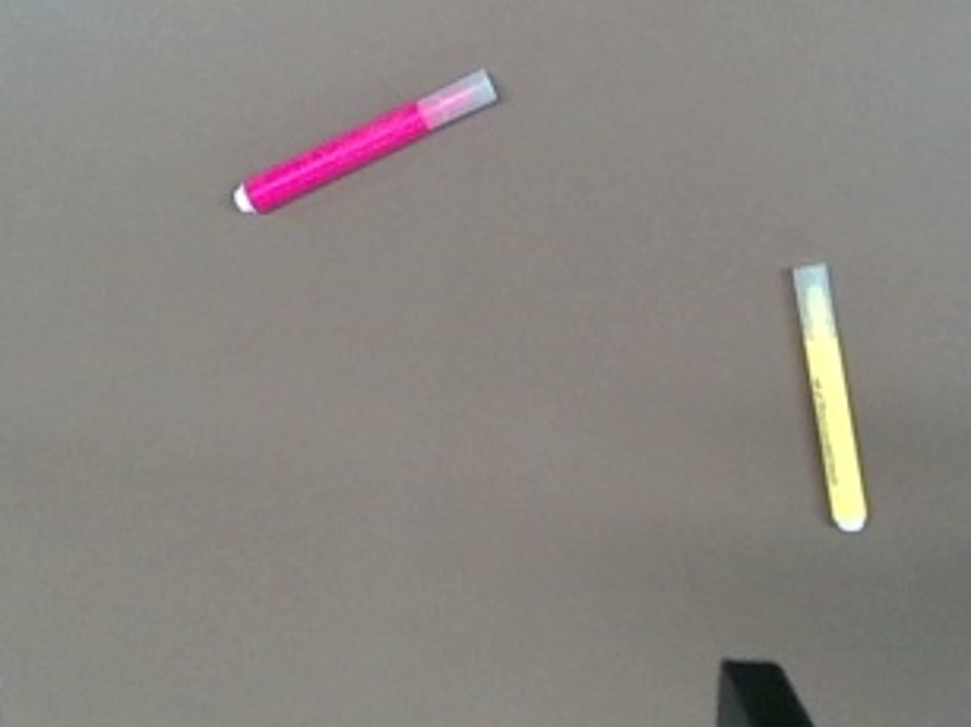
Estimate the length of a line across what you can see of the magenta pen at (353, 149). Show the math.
True span ≈ 13.2 cm
Edge pixels: (239, 204), (490, 85)
Span in the image = √((490 − 239)² + (204 − 85)²) = 278 px
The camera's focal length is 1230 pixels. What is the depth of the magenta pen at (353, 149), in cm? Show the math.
Distance = focal length × true span ÷ span in the image = 1230 × 13.2 ÷ 278 = 58.4 cm
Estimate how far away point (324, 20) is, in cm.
57.9
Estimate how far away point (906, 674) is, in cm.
61.0
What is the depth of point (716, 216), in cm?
58.5
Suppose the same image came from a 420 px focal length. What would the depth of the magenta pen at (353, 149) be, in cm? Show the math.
Distance = focal length × true span ÷ span in the image = 420 × 13.2 ÷ 278 = 19.9 cm
